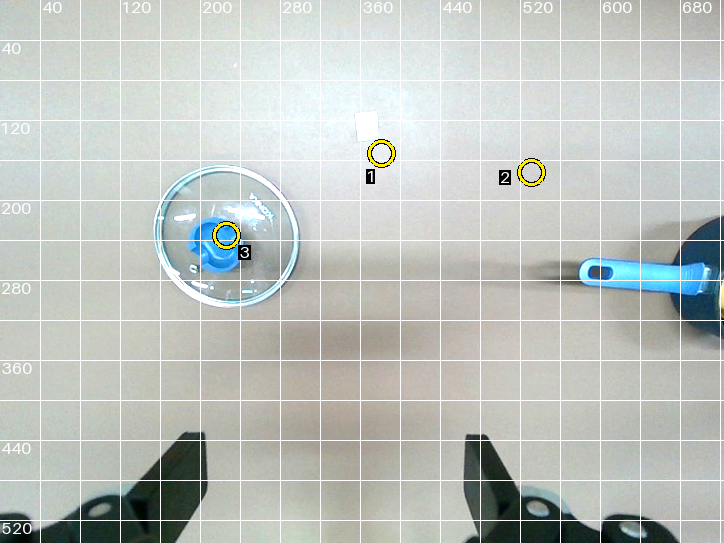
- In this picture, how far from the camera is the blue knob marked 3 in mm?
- 506 mm
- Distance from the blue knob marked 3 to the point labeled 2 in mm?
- 374 mm
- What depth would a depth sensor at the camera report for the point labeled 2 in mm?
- 537 mm
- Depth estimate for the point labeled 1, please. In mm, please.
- 526 mm
